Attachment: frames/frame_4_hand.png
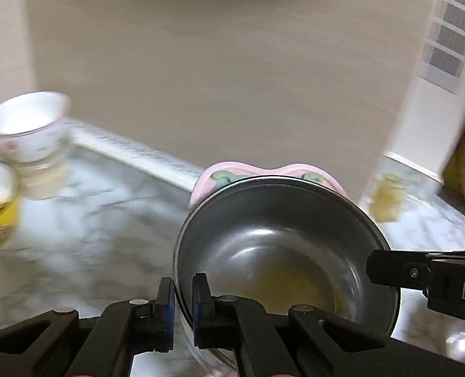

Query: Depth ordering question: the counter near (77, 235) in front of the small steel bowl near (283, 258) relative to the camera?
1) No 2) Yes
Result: 1
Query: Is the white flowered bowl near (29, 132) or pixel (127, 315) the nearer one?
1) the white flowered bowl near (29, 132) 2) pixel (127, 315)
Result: 2
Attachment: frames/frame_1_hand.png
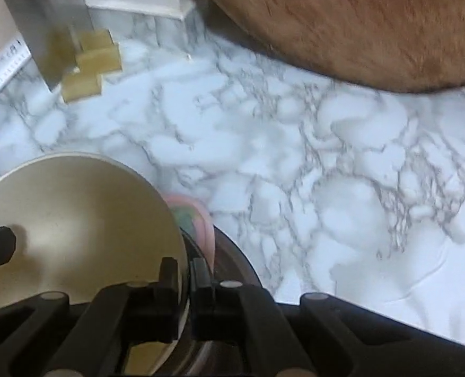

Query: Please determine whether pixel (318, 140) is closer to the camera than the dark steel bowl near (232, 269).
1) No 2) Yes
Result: 1
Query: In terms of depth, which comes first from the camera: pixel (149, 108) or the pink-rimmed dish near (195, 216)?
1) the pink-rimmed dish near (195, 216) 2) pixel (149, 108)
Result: 1
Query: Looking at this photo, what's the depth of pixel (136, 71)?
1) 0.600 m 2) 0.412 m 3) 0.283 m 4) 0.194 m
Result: 2
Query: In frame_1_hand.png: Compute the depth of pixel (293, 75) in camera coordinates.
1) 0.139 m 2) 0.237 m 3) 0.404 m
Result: 3
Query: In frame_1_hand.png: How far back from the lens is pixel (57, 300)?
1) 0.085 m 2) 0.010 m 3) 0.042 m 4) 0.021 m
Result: 1
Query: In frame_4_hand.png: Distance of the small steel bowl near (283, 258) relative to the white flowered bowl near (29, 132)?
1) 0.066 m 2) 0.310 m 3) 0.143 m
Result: 2
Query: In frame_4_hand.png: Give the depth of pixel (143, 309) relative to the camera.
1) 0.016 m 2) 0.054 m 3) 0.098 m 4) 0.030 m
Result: 3
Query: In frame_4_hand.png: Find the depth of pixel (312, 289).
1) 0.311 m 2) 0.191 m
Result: 2
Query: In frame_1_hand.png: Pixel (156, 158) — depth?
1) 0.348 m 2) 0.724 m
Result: 1
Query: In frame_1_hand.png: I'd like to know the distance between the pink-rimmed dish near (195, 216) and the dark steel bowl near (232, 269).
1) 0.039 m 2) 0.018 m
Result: 1
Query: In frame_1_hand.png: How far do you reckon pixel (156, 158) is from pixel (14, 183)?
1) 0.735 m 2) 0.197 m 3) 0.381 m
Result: 2
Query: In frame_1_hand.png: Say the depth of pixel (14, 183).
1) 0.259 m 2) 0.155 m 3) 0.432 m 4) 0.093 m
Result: 2
